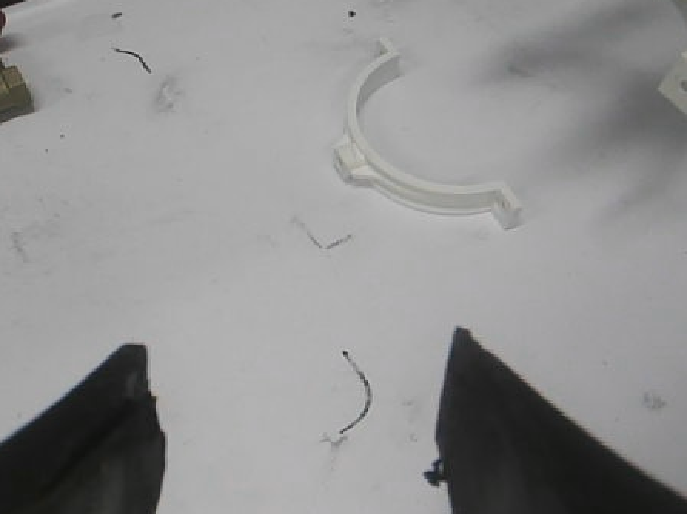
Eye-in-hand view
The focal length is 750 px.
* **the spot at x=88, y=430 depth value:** 9.0 centimetres
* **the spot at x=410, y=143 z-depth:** 45.4 centimetres
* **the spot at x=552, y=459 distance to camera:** 8.8 centimetres
